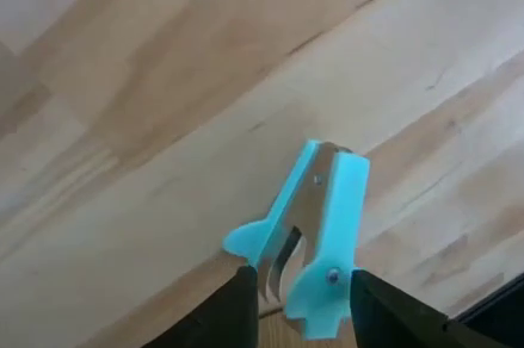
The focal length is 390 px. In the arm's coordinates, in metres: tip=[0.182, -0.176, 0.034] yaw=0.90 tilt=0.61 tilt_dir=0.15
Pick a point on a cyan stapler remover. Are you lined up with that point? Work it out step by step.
Cyan stapler remover: at (306, 243)
Spot straight below the gripper: (306, 285)
Error right in the image ≈ 0.003 m
Error up in the image ≈ 0.010 m
Image right, in the arm's axes = (cos(yaw), sin(yaw)) = (cos(0.90), sin(0.90)) = (0.622, 0.783)
Image up, in the arm's axes = (-sin(yaw), cos(yaw)) = (-0.783, 0.622)
Move = error right × image right + error up × image up = 0.003 × (0.622, 0.783) + 0.010 × (-0.783, 0.622) = (-0.006, 0.009) m
Goal = tip + move = (0.182, -0.176) + (-0.006, 0.009) = (0.176, -0.167) m
Length of the move = √((-0.006)² + 0.009²) = 0.011 m
Lined up (within 0.02 m)? 0.011 < 0.02, so yes
